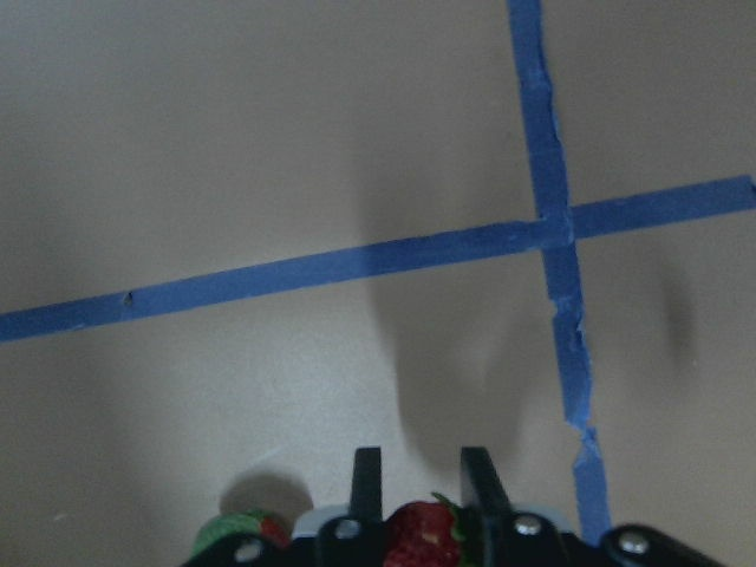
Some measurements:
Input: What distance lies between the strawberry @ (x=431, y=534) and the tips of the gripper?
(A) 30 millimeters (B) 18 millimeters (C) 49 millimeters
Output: (A)
